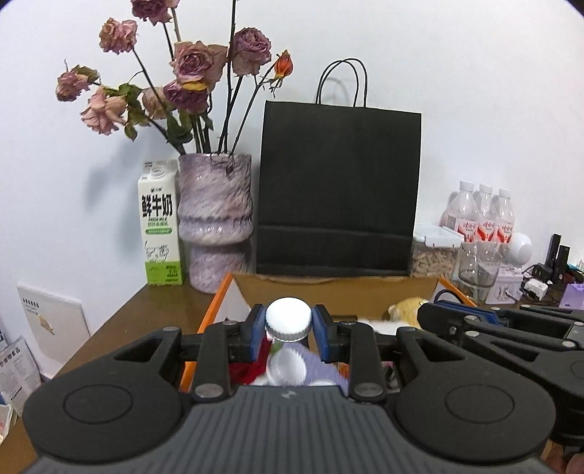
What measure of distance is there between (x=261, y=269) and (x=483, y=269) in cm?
42.2

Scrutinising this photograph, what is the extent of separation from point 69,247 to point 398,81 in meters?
0.908

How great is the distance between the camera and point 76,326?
0.648m

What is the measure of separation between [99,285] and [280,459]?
0.773 metres

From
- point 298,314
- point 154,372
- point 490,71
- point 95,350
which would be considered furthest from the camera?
point 490,71

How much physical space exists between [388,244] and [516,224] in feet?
1.393

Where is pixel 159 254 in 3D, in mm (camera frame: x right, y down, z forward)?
(-238, 19, 461)

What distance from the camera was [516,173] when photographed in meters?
0.474

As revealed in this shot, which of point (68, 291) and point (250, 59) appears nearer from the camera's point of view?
point (250, 59)

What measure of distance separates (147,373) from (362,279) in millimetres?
350

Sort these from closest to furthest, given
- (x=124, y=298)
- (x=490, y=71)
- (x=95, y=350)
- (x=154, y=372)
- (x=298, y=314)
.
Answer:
1. (x=154, y=372)
2. (x=298, y=314)
3. (x=95, y=350)
4. (x=490, y=71)
5. (x=124, y=298)

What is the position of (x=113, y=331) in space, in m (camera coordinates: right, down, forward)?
(-0.256, 0.127, 0.321)

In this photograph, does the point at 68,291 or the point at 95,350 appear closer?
the point at 95,350

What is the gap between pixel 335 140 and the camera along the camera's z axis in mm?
392

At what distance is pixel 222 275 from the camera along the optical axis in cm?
45.4

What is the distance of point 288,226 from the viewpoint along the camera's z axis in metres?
0.427

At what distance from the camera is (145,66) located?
0.443 meters

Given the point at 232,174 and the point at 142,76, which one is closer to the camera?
the point at 232,174

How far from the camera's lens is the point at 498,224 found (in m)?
0.470

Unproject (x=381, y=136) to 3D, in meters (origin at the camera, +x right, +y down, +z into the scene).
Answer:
(0.142, -0.166, 0.379)

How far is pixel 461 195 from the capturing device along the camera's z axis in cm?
46.8

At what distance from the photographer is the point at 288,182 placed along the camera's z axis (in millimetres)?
410

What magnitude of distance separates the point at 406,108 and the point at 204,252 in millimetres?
471
